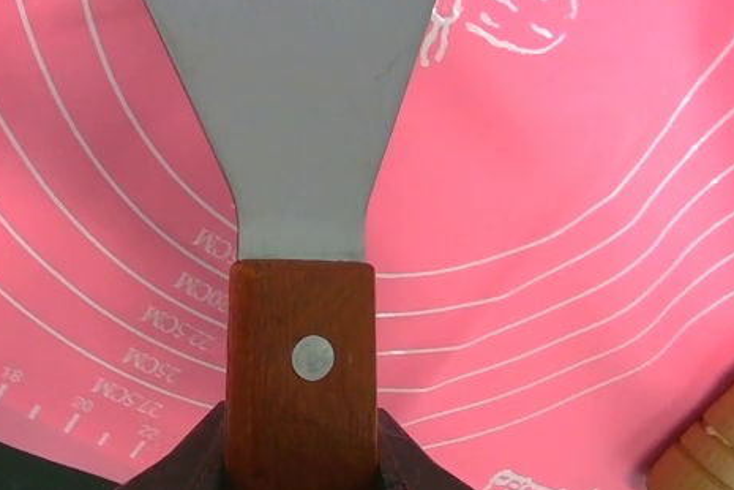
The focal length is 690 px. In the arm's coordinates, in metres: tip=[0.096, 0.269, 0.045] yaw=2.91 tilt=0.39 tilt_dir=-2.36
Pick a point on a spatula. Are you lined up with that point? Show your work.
Spatula: at (292, 30)
Spot straight below the gripper: (274, 340)
Offset right in the image: about -0.002 m
Offset up in the image: about 0.079 m
Image right, in the arm's axes = (cos(yaw), sin(yaw)) = (cos(2.91), sin(2.91)) = (-0.973, 0.230)
Image up, in the arm's axes = (-sin(yaw), cos(yaw)) = (-0.230, -0.973)
Move = offset right * image right + offset up * image up = -0.002 * (-0.973, 0.230) + 0.079 * (-0.230, -0.973) = (-0.016, -0.077) m
Target = tip + move = (0.096, 0.269) + (-0.016, -0.077) = (0.080, 0.192) m
Length of the move = sqrt((-0.016)^2 + (-0.077)^2) = 0.079 m
Lined up (within 0.02 m)? 0.079 >= 0.02, so no
